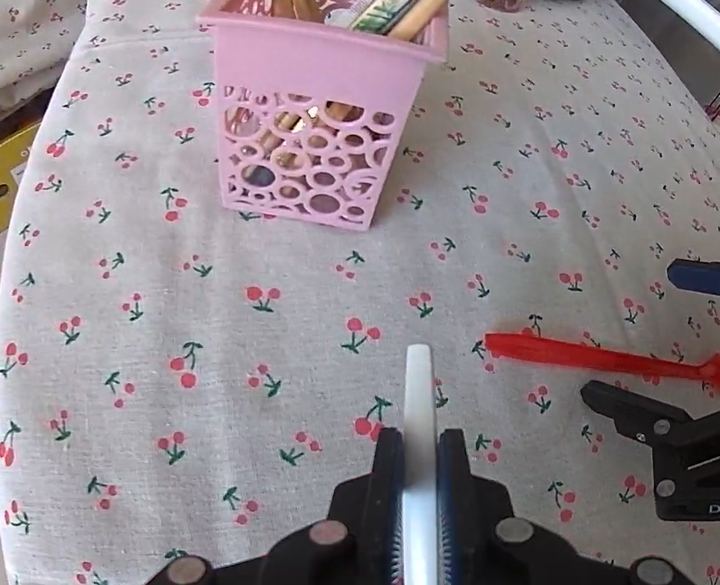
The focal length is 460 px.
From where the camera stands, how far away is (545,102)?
0.294 m

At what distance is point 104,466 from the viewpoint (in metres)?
0.141

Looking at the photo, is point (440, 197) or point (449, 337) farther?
point (440, 197)

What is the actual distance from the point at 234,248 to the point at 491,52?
251 millimetres

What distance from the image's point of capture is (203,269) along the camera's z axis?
18.6cm

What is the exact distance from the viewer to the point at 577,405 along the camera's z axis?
0.186 m

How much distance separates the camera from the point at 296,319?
183mm

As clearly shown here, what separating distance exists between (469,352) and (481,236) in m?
0.063

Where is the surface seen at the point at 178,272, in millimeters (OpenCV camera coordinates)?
(-77, -9, 183)

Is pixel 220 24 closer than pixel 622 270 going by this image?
Yes

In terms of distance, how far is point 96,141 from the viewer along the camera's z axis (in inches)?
8.10

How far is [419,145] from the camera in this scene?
24.3 centimetres

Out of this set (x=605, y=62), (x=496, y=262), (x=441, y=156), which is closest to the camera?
(x=496, y=262)

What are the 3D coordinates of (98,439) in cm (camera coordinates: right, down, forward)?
(-10.0, 5.2, 14.5)

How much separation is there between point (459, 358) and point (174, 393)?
0.380ft

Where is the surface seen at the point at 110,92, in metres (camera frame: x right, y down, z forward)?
(-0.148, -0.118, 0.221)

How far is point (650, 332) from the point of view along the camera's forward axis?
0.213 m

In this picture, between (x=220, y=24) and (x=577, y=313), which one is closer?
(x=220, y=24)

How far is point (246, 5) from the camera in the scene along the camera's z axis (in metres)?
0.139

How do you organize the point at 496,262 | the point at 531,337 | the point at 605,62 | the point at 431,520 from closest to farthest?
the point at 431,520 → the point at 531,337 → the point at 496,262 → the point at 605,62

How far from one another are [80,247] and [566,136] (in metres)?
0.296

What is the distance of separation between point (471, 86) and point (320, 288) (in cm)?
18.6

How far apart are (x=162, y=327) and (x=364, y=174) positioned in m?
0.099
